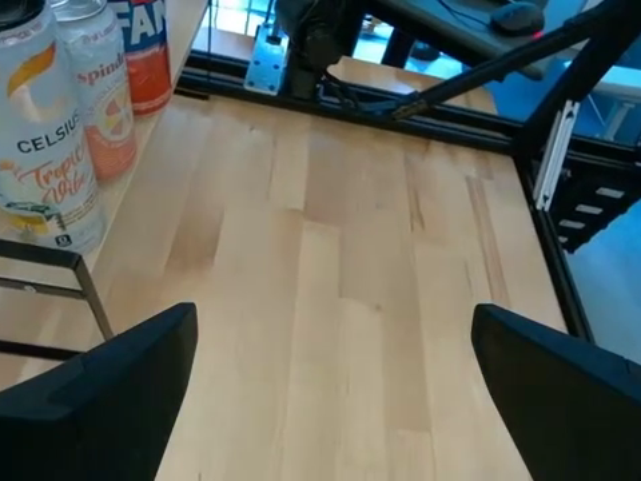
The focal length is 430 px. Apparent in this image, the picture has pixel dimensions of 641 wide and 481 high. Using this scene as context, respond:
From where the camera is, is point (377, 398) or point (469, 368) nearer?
point (377, 398)

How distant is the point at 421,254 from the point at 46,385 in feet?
1.661

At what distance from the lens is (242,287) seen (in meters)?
0.455

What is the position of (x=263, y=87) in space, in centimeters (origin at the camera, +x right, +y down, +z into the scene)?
(-8.4, -22.2, 62.7)

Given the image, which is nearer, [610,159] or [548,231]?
[548,231]

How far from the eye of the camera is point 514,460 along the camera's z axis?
1.378 ft

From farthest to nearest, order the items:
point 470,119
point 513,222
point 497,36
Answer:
point 497,36, point 470,119, point 513,222

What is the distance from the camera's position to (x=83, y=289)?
0.843ft

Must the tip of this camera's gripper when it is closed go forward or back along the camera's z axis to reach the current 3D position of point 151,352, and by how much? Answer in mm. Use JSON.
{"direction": "back", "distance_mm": 31}

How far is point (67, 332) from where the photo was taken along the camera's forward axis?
384 mm

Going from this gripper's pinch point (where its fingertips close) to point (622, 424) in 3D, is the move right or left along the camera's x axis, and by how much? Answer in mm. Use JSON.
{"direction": "right", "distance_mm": 41}

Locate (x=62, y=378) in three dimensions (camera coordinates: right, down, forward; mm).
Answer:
(-40, 22, 64)

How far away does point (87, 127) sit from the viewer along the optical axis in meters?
0.262

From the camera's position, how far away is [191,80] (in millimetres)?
612

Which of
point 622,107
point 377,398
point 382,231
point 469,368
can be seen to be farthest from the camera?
point 622,107

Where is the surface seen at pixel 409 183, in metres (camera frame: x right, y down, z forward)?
(0.122, -0.079, 0.611)

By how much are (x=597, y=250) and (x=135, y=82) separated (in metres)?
2.058

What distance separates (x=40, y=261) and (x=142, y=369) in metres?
0.204

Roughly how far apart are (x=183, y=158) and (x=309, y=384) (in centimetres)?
31.8

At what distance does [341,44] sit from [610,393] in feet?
1.854

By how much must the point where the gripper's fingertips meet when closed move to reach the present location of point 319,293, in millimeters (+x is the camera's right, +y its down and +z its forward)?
(-5, 38, 365)

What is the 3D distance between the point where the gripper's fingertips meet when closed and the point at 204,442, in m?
0.311

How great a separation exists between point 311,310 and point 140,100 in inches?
10.21

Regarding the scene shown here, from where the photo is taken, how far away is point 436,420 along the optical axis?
42.3 cm

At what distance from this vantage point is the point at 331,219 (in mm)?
539

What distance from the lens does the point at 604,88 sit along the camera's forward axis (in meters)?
1.136

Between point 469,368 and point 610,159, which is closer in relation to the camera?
point 469,368
